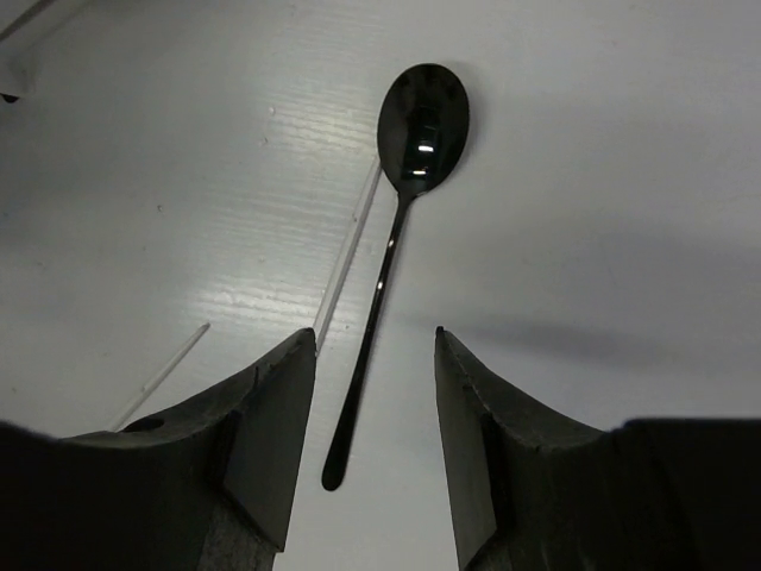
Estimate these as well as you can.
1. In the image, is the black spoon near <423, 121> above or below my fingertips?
Above
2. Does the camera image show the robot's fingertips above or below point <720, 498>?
Above
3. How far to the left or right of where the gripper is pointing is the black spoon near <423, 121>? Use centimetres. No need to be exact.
Right by 2 cm
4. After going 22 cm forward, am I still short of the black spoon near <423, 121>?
No
